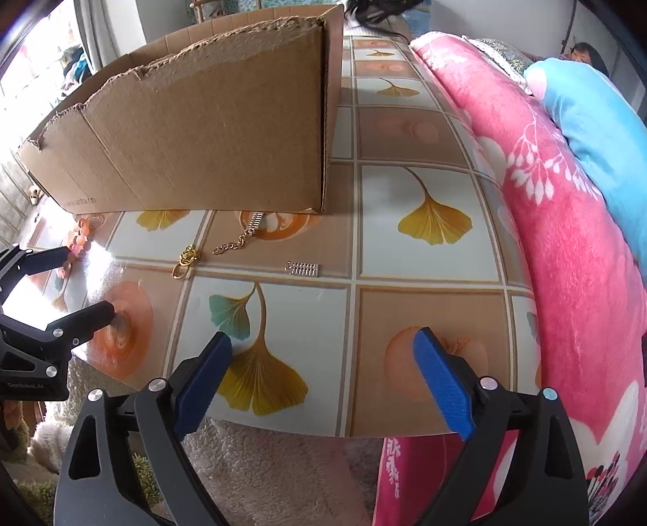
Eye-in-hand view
Looking at the point at [318, 194] and the point at [276, 88], the one further back is the point at [318, 194].
Along the viewing axis, the point at [451, 102] lies beyond the point at [298, 69] by 0.169 m.
A string stretched from the point at [298, 69] to the point at [276, 88] would measure 0.012 m.
The point at [466, 337] is at a depth of 0.114 m.
